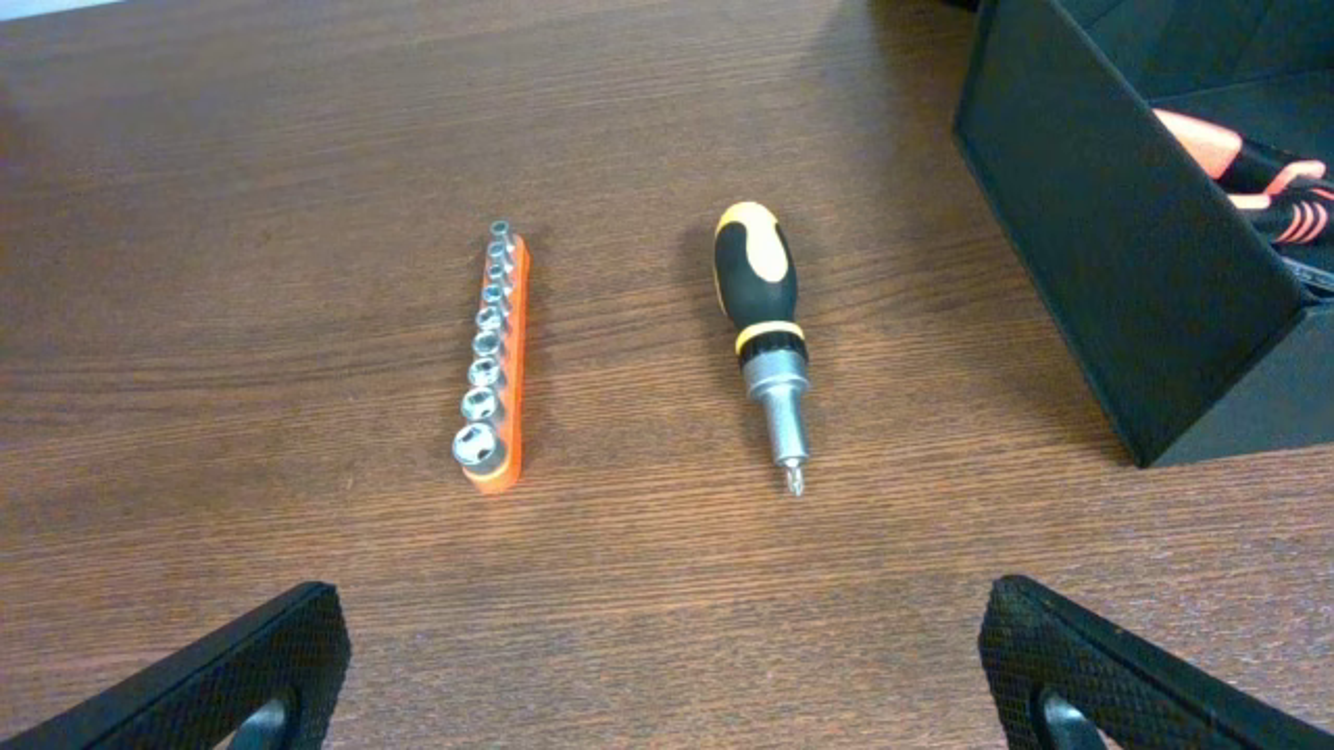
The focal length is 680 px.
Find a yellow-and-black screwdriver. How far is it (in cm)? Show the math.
Position in the image: (753, 257)
Endpoints: (737, 357), (802, 340)
Size in pixels = √((802 - 737)² + (357 - 340)²) = 67 px
True size ≈ 2.3 cm
Depth = focal length × true size / size in pixels = 680 × 2.3 / 67 = 23.3 cm
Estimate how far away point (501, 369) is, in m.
0.25
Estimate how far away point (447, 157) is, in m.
0.36
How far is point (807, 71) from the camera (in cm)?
36.0
